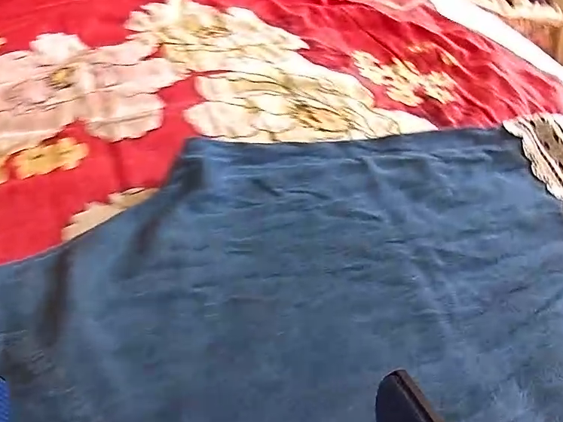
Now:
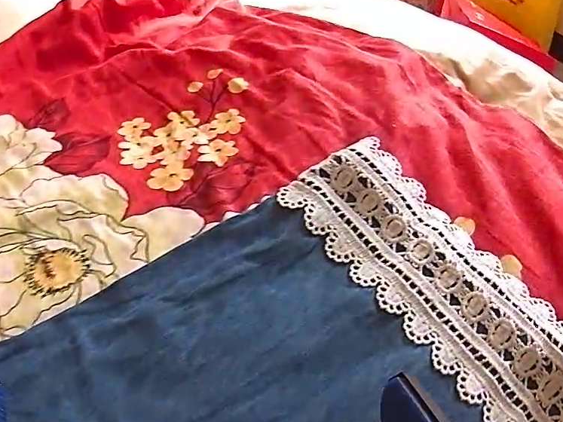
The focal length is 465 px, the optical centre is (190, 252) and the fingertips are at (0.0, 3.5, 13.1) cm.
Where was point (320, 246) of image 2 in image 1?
[528, 166]
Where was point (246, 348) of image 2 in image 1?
[491, 202]
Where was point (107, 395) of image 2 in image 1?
[394, 199]
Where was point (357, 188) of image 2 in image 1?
[551, 141]
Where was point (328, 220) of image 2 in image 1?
[534, 151]
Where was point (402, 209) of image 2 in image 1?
out of view
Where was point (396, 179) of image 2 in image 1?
out of view
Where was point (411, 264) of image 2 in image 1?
out of view
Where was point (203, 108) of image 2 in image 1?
[422, 65]
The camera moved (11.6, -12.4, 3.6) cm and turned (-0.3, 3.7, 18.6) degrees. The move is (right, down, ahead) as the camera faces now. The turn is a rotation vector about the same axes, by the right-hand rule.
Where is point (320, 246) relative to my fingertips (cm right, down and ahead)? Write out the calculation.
In image 1: (528, 166)
Lens distortion: too large to triangulate
Depth ≈ 22.5 cm
Right of the camera ≈ 6.5 cm
Down from the camera ≈ -0.3 cm
From the fingertips = (right, down, depth) - fingertips = (6.5, -0.3, 22.5) - (0.0, 3.5, 13.1) = (6.5, -3.8, 9.4) cm
Between the fingers? no
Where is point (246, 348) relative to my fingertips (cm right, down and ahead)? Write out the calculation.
In image 1: (491, 202)
Lens distortion: too large to triangulate
Depth ≈ 20.2 cm
Right of the camera = (x - centre x) × depth / focal length = (246 - 190) × 20.2 / 465 = 2.4 cm
Down from the camera = (y - centre y) × depth / focal length = (348 - 252) × 20.2 / 465 = 4.2 cm
From the fingertips = (right, down, depth) - fingertips = (2.4, 4.2, 20.2) - (0.0, 3.5, 13.1) = (2.4, 0.7, 7.1) cm
Between the fingers? no
